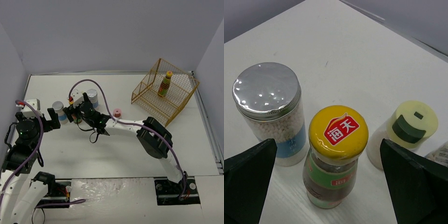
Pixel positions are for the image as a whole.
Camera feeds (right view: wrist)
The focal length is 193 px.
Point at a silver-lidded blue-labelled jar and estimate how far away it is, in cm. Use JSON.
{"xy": [270, 109], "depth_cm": 15.2}
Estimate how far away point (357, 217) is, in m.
0.247
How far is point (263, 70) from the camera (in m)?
0.170
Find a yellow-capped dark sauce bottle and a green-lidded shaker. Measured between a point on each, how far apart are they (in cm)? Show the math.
Yellow-capped dark sauce bottle: at (336, 156), depth ≈ 9.7 cm
Green-lidded shaker: at (406, 128), depth ≈ 19.9 cm
Offset in the image plane ≈ 7.9 cm
Depth offset = 19.9 - 9.7 = 10.2 cm
Total distance = √(offset in the image plane² + depth offset²) = √(7.9² + 10.2²) = 12.9 cm
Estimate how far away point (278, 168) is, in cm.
27.4
